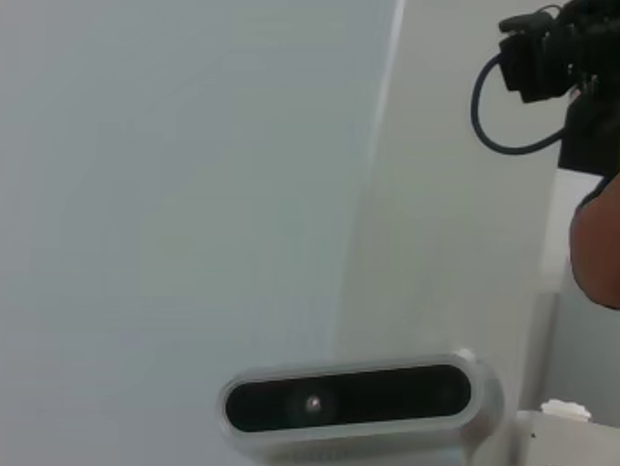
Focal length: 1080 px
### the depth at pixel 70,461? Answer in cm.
The camera is 73.1 cm from pixel 70,461.

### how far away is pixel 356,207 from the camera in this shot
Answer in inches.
Maybe 30.5 in.

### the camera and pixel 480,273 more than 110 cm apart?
Yes.

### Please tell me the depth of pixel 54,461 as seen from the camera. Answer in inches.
Roughly 28.8 in from the viewpoint.

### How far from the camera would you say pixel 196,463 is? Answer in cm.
Estimated at 73.1 cm.

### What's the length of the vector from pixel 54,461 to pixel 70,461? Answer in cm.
Just about 1.1 cm.

